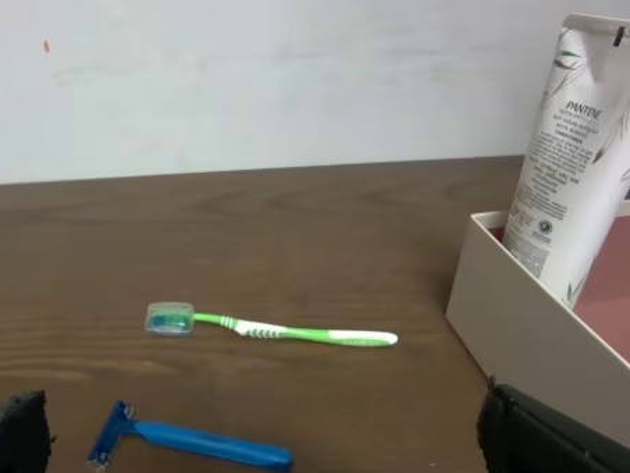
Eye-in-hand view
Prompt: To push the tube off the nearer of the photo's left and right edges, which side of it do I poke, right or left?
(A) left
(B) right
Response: A

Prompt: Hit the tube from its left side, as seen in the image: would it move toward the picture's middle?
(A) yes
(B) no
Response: B

